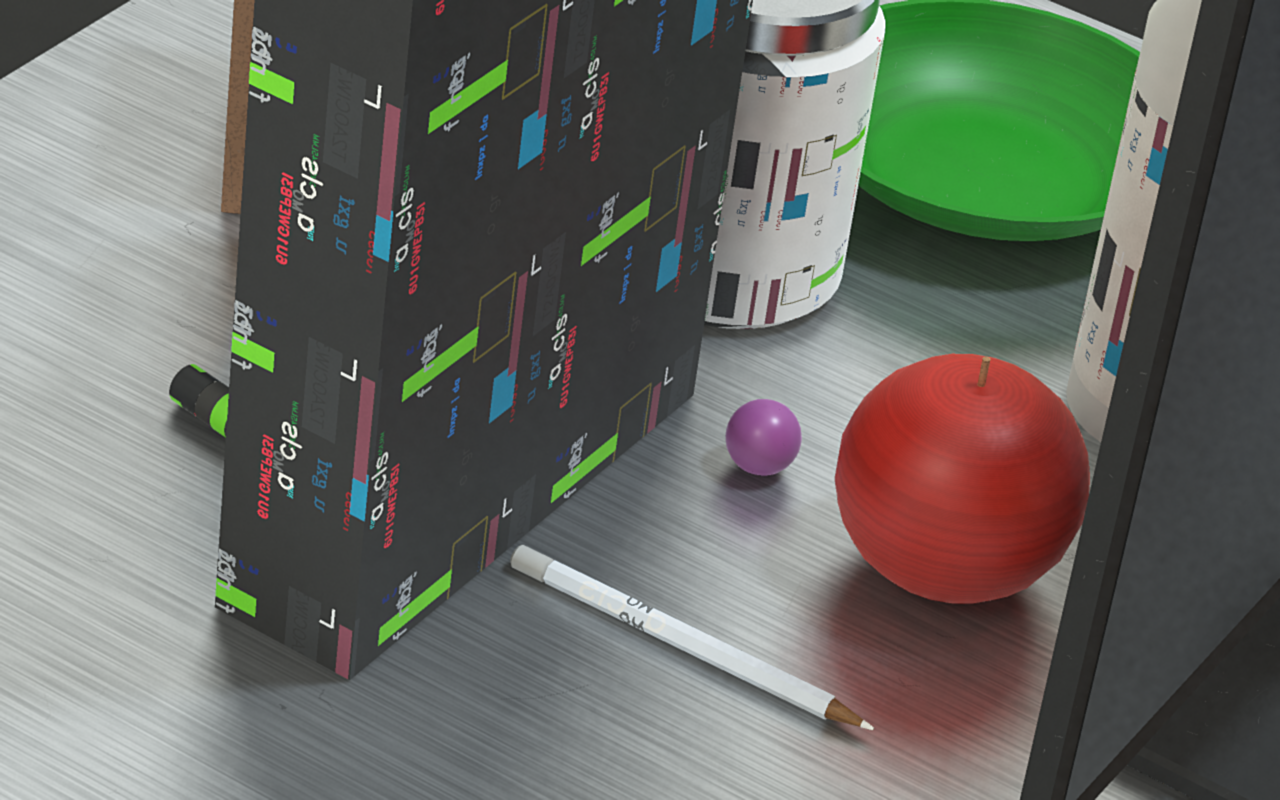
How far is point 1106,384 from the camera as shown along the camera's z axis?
138.0 centimetres

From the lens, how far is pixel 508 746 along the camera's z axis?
1.23 metres

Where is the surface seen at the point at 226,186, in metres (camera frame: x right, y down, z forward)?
(-0.147, -0.076, 1.436)

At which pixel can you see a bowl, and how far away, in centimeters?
(996, 118), 154.5 centimeters

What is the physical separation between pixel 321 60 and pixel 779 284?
0.31 metres

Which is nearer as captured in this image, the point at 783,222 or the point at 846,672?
the point at 846,672

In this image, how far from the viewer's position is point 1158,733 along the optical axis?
4.122 feet

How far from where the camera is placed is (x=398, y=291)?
1167 millimetres

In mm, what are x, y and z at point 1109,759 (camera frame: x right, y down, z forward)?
(120, 92, 1033)

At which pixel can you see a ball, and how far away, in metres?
[763,437], 1.338 metres

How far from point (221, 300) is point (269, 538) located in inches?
7.18

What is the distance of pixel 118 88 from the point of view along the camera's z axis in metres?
1.50

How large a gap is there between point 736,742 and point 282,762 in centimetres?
14.0

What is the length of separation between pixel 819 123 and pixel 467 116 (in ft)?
0.78

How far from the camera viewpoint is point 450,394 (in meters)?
1.22

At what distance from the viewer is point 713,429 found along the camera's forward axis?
1.37 meters

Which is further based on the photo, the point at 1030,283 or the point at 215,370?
the point at 1030,283

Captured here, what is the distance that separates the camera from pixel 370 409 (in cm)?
118.6
